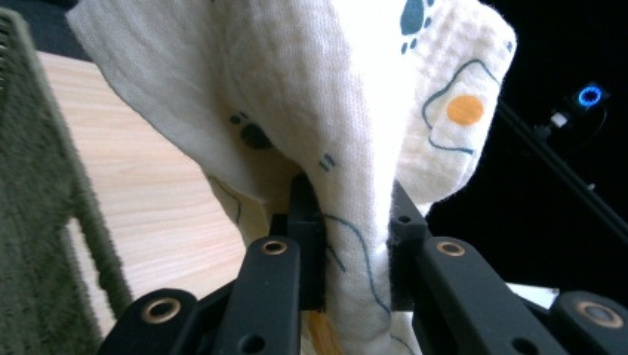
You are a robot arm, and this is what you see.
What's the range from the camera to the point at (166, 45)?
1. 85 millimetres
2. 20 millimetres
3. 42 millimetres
1. 85 millimetres
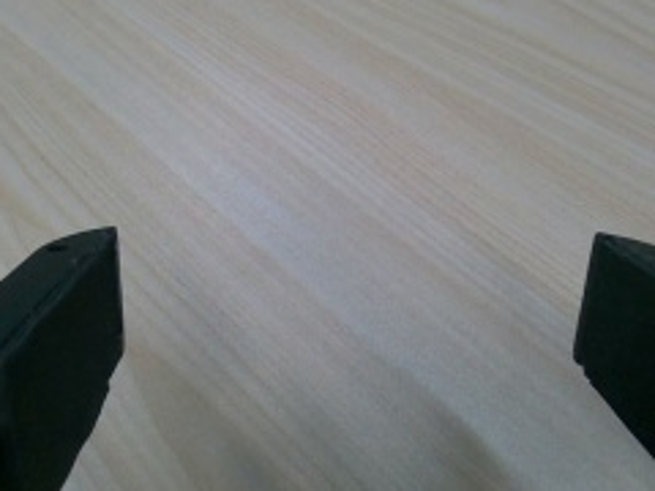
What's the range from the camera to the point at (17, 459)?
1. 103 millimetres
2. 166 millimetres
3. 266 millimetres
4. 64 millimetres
4. 64 millimetres
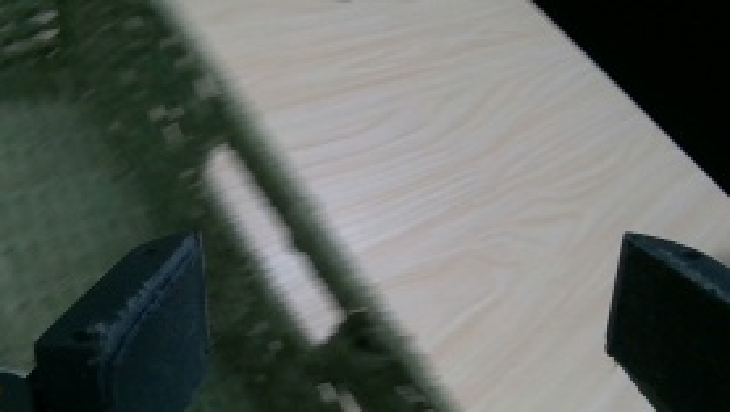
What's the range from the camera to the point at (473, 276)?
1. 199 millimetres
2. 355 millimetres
2. 355 millimetres
